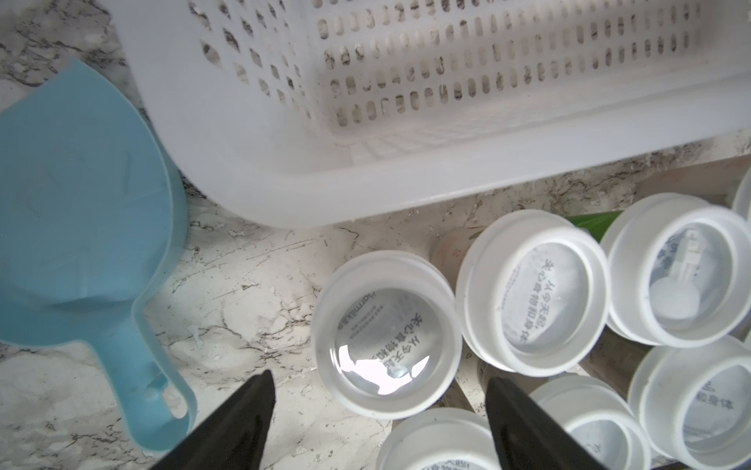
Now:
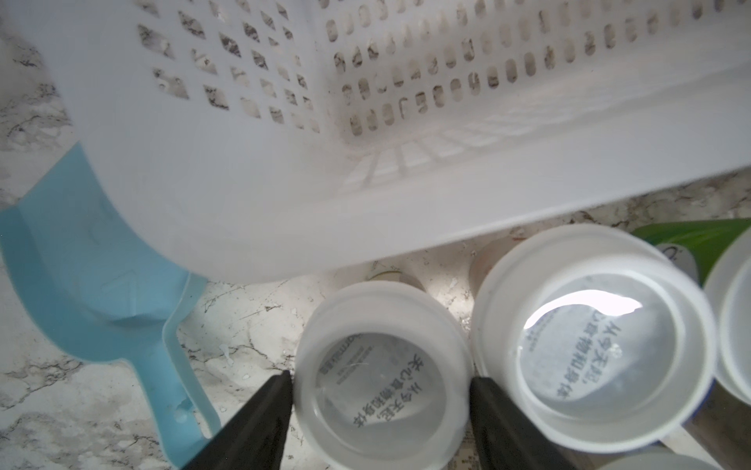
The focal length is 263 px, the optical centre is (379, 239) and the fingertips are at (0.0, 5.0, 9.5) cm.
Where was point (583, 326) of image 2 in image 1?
[533, 286]
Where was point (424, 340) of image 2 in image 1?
[430, 295]
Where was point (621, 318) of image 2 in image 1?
[555, 277]
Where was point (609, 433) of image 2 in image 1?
[550, 362]
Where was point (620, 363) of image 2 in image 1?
[556, 310]
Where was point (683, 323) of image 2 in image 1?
[593, 278]
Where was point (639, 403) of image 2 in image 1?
[567, 339]
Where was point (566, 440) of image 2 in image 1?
[527, 370]
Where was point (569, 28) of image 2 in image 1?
[514, 60]
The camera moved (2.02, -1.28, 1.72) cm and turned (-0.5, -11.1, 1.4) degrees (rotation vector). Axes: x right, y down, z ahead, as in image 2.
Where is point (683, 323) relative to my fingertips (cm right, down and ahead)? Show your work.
Same point in image 1: (593, 278)
Lens distortion: small
Without the rotation = (593, 278) rotated by (0.5, 11.1, -1.4) degrees = (696, 277)
Disparity in y = 277 - 323 = -46 px
Pixels from centre = 277 - 239 = 38 px
Depth = (focal length × move down - pixels from centre × move ahead) / disparity = (263 × (-1.28) - 38 × 1.72) / (-46) = (-336.64 - 65.36) / (-46) = -402 / (-46) = 8.7 cm
Right of the camera ≈ 10.2 cm
Down from the camera ≈ 2.6 cm
Offset = (right, down, depth) - fingertips = (10.2, 2.6, 8.7) - (0.0, 5.0, 9.5) = (10.2, -2.4, -0.8) cm
Would the fingertips close on that exact spot? no
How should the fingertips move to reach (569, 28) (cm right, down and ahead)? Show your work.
Same point in image 1: (514, 60)
Lens distortion: small
Without the rotation = (514, 60) rotated by (0.5, 11.1, -1.4) degrees = (582, 28)
Disparity in x = 582 - 569 = 13 px
Pixels from centre = 582 - 379 = 203 px
Depth = (focal length × move right - pixels from centre × move ahead) / disparity = (263 × 2.02 - 203 × 1.72) / 13 = (531.26 - 349.16) / 13 = 182.1 / 13 = 14.0 cm
Right of the camera ≈ 10.1 cm
Down from the camera ≈ -10.6 cm
Offset = (right, down, depth) - fingertips = (10.1, -10.6, 14.0) - (0.0, 5.0, 9.5) = (10.1, -15.6, 4.5) cm
Would the fingertips close on that exact spot? no
